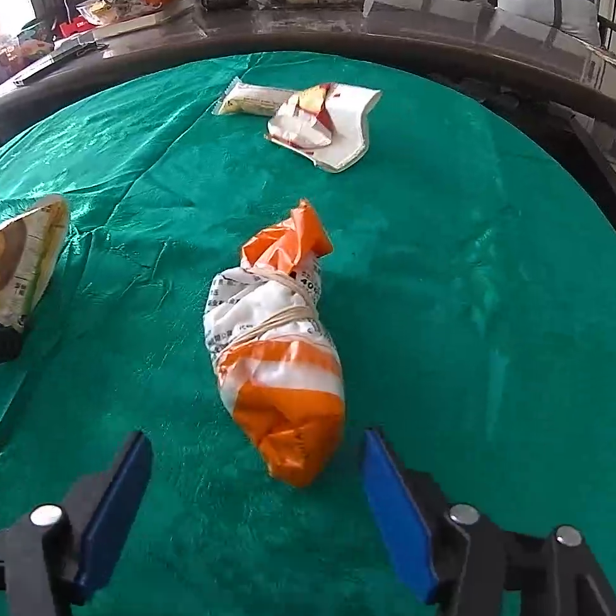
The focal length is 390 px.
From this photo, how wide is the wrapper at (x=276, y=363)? 0.041 m
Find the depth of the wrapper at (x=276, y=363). 0.116 m
